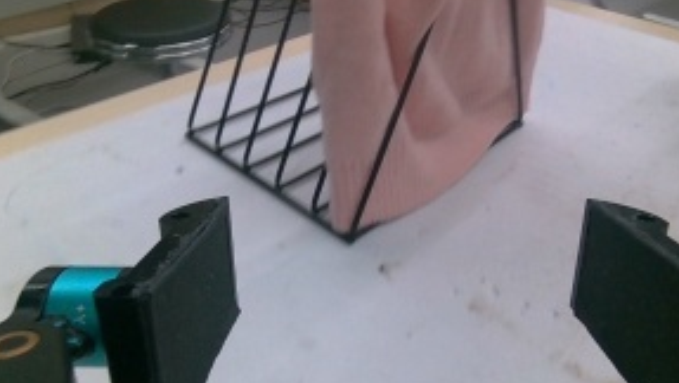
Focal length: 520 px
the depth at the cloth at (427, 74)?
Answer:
27.9 cm or so.
